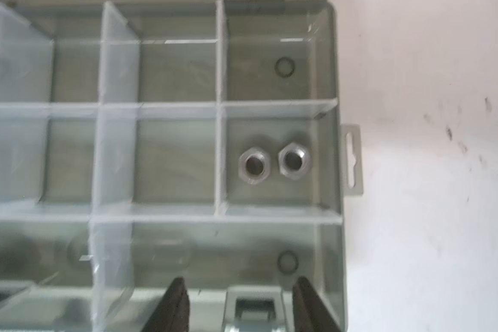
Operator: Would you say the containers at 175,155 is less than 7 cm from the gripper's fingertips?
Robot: no
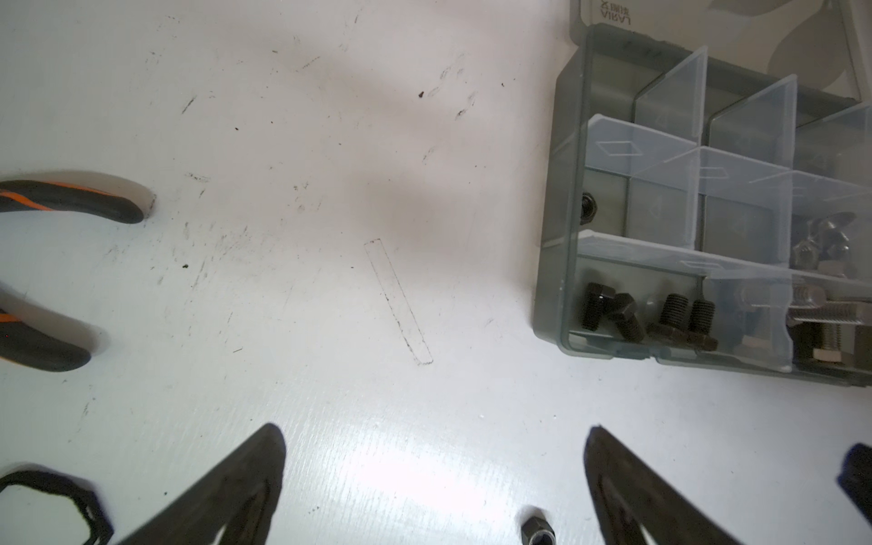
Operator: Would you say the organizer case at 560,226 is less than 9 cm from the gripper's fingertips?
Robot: no
